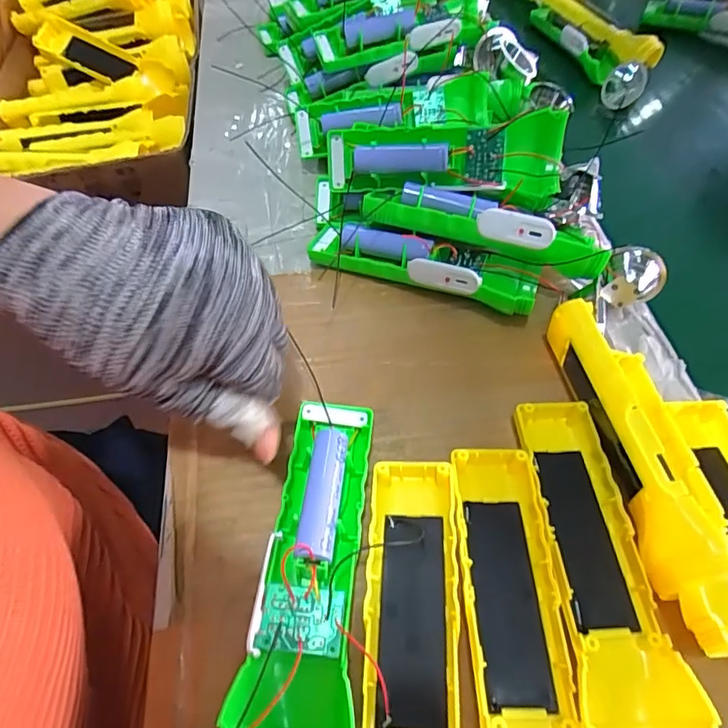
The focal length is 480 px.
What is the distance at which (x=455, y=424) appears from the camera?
29.0cm

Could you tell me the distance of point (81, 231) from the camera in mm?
191

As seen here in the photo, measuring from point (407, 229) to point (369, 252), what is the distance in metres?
0.031

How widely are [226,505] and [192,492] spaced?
0.072 ft

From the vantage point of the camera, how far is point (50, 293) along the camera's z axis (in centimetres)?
18.3

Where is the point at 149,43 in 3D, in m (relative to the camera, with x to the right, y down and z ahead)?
(-0.255, -0.381, 0.572)

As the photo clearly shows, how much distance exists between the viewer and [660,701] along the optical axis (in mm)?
207

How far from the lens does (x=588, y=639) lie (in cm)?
21.1

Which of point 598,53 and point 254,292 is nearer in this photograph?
point 254,292

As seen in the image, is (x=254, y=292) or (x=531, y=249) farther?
(x=531, y=249)

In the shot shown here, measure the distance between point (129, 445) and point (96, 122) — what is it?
358 mm

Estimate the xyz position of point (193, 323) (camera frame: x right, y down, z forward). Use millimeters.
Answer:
(-67, -16, 190)

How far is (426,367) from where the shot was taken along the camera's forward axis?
1.024 feet

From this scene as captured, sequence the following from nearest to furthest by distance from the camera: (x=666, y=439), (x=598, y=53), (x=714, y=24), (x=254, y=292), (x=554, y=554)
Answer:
1. (x=254, y=292)
2. (x=554, y=554)
3. (x=666, y=439)
4. (x=598, y=53)
5. (x=714, y=24)

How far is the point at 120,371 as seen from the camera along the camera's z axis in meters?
0.195

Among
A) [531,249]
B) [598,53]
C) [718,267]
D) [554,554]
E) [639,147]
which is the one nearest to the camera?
[554,554]

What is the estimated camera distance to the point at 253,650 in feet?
0.655

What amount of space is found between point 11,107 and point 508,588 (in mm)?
692

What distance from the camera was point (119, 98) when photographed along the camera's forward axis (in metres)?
0.525

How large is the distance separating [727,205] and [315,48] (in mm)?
656

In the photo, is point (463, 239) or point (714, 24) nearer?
point (463, 239)

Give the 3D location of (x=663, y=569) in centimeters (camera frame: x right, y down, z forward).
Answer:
(13.5, 9.3, 21.7)

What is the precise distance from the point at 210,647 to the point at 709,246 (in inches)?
35.11
